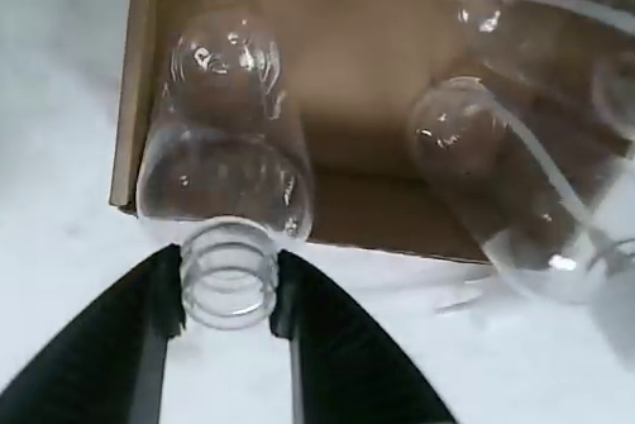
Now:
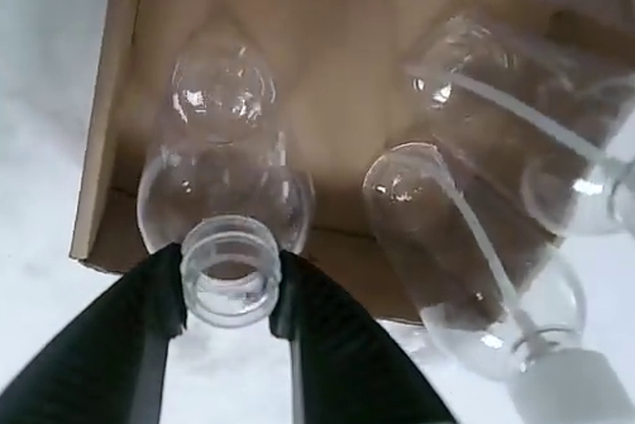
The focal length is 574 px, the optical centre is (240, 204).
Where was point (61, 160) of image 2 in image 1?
[97, 116]
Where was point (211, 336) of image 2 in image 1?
hidden
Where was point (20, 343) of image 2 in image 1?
[66, 305]
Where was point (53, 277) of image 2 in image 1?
[95, 236]
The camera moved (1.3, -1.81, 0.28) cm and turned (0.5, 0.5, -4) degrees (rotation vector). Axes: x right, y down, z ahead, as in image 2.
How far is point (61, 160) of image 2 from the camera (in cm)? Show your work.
In image 1: (97, 116)
Lens distortion: small
Corrected for the turn = (97, 116) rotated by (-0.5, -0.5, 4) degrees = (98, 111)
Parallax in y = 111 - 160 = -49 px
Pixels from centre = 111 - 204 = -93 px
Depth = (focal length * move down - pixels from centre * move ahead) / parallax = (574 * (-1.81) - (-93) * 0.28) / (-49) = (-1038.94 - (-26.04)) / (-49) = -1012.9 / (-49) = 20.7 cm
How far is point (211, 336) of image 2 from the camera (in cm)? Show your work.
In image 1: hidden, so can't triangulate
Depth: about 24.7 cm
